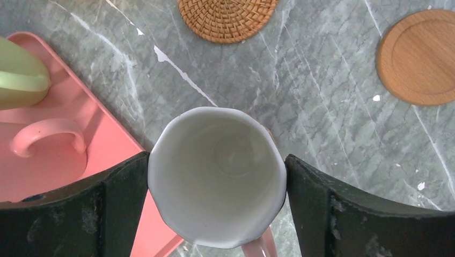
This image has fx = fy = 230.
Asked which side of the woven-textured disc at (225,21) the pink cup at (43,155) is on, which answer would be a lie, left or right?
Right.
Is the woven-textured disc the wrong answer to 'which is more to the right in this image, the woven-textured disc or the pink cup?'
No.
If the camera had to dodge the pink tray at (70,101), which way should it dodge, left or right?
Right.
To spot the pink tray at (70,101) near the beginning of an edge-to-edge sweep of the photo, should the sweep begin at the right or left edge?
Left.
